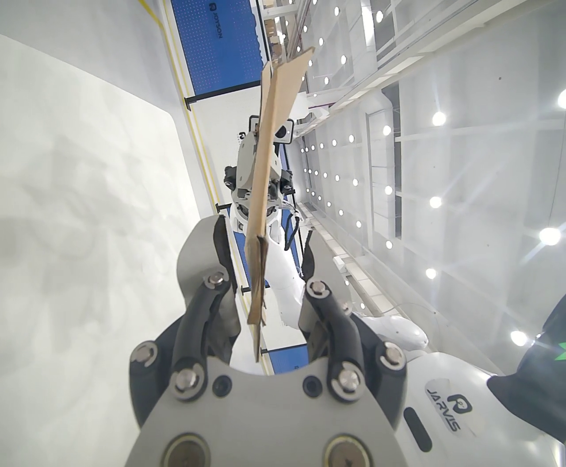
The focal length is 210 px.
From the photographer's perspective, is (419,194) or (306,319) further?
(419,194)

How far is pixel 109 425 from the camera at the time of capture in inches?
8.63

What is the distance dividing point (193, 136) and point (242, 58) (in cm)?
111.8

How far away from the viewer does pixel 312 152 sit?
7.23 metres

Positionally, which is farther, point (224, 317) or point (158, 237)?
point (158, 237)

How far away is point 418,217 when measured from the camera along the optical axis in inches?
168.65

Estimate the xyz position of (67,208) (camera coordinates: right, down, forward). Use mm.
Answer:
(-226, -32, 224)

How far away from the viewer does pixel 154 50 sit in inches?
77.38

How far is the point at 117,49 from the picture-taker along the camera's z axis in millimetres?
1364

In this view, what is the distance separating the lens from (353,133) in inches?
221.84

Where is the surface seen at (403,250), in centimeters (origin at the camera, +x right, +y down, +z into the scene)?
(311.9, 30.9, 490.7)

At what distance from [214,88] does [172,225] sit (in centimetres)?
287.6

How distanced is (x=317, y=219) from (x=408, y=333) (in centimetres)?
723.3

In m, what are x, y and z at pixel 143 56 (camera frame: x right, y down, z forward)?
(-1.114, -1.589, 1.744)

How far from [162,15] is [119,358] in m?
3.56

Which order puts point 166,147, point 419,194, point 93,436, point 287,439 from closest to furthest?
1. point 287,439
2. point 93,436
3. point 166,147
4. point 419,194

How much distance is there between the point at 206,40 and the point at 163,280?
3.22 meters

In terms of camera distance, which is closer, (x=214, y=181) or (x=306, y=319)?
(x=306, y=319)

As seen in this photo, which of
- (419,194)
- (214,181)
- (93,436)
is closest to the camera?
(93,436)

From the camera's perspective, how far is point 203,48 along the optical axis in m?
2.45

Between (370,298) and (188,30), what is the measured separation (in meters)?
6.37

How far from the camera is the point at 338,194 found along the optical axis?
693.1cm

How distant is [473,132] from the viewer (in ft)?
9.90
